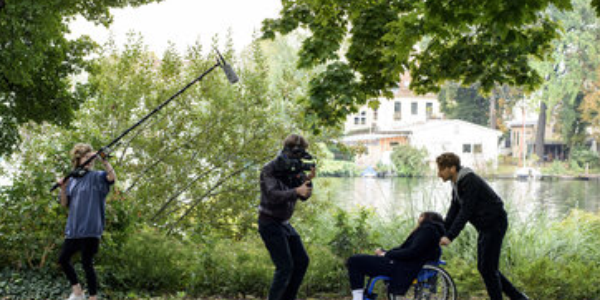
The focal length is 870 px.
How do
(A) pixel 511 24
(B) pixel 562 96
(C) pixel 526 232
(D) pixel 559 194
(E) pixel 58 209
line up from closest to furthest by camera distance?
(A) pixel 511 24, (E) pixel 58 209, (C) pixel 526 232, (D) pixel 559 194, (B) pixel 562 96

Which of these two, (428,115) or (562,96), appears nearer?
(562,96)

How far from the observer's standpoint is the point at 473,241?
12.3 meters

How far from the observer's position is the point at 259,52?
1728 cm

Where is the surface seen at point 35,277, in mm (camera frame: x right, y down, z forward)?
(-3150, 1522, 10375)

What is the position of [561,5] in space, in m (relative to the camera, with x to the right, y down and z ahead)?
(2.24, -1.24, 7.47)

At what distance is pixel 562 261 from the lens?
1219cm

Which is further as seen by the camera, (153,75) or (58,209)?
(153,75)

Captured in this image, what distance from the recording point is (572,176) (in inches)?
2209

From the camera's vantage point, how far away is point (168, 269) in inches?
422

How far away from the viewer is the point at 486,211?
8.63 m

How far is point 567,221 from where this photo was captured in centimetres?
1484

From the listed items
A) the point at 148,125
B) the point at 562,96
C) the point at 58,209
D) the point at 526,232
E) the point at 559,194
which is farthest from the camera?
the point at 562,96

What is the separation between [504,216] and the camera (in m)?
8.71

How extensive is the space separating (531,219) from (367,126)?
5818 centimetres

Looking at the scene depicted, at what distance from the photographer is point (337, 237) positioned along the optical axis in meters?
11.8

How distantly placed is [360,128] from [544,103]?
1430 cm

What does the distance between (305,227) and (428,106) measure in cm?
6551

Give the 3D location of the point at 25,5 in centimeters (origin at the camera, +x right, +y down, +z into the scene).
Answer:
(-360, -189, 1152)

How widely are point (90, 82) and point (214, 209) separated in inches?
144

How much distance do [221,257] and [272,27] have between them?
11.6 ft

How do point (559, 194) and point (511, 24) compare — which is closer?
point (511, 24)

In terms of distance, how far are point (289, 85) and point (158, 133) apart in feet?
9.36
